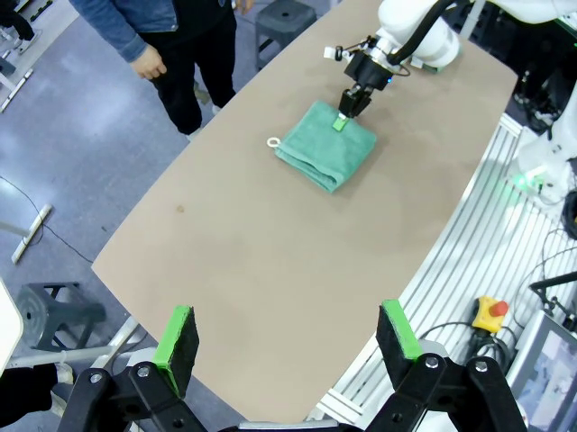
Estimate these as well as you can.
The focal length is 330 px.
Going by the photo, to move the towel @ (327, 155) to where the red button is, would you go right or left?
(A) left (B) right
=> B
Is the towel @ (327, 155) less broad than 10 cm?
(A) No (B) Yes
=> A
If the robot picked up the towel @ (327, 155) and carried it over to the red button, would it move up or down in the image?
(A) up (B) down
=> B
